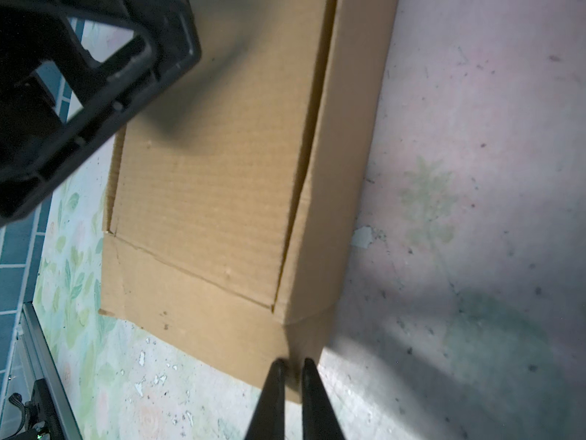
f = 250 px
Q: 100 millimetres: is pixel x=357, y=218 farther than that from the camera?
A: yes
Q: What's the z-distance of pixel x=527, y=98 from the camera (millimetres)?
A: 92 millimetres
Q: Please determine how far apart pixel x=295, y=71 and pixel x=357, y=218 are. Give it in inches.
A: 2.6 inches
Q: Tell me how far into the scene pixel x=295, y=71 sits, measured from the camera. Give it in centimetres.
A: 8.9 centimetres
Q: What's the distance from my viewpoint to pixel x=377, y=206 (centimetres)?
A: 11.6 centimetres
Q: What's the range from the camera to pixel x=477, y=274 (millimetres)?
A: 93 millimetres
